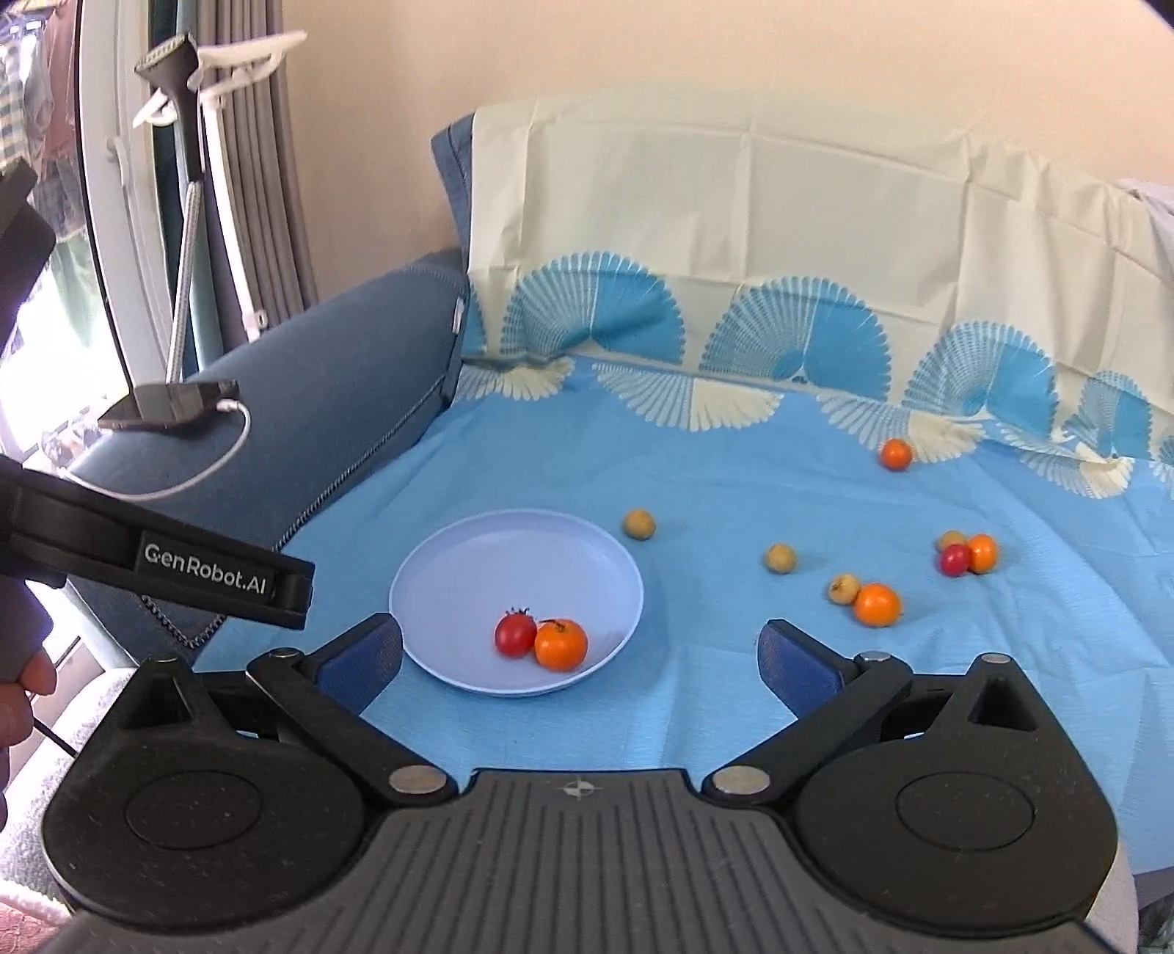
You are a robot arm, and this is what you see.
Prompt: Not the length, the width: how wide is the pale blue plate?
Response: 19.4 centimeters

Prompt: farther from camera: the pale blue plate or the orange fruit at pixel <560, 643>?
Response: The pale blue plate

